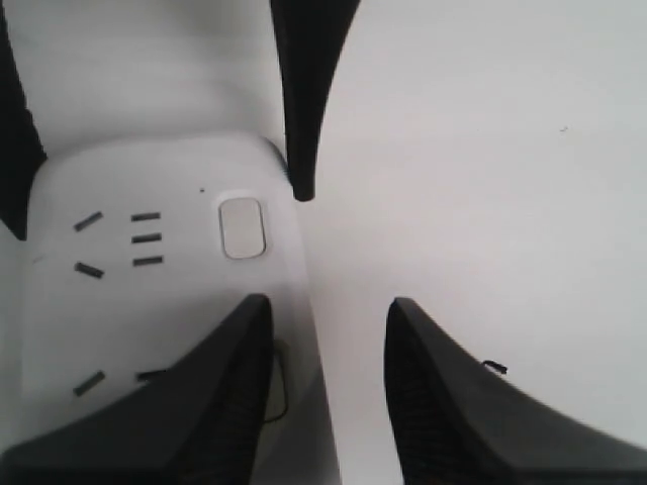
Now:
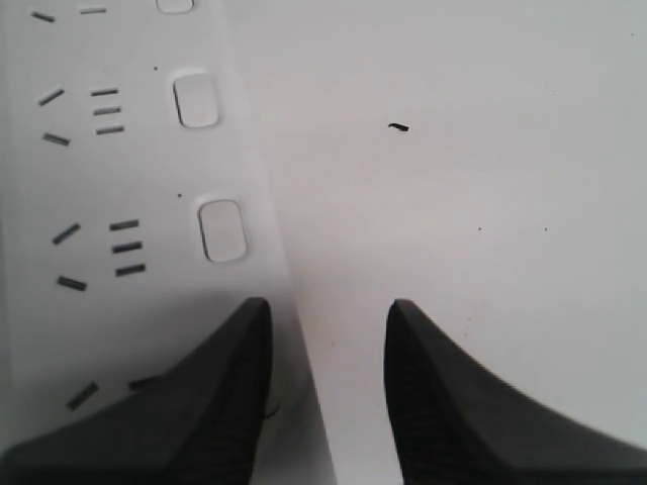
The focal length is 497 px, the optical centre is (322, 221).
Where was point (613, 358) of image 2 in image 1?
out of view
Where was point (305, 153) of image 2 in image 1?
hidden
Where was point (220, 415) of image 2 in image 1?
on the gripper
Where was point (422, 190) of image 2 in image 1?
hidden
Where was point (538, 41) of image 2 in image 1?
out of view
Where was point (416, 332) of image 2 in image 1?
on the gripper
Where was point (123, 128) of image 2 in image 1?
hidden
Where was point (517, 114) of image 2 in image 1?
out of view
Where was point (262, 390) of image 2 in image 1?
on the gripper
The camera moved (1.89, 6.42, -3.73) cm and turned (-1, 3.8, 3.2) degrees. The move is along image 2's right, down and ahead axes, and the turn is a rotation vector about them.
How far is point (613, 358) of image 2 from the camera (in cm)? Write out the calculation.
In image 1: out of view, so can't triangulate
Depth ≈ 18.0 cm
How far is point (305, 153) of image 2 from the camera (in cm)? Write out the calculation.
In image 1: hidden, so can't triangulate
Depth ≈ 18.7 cm
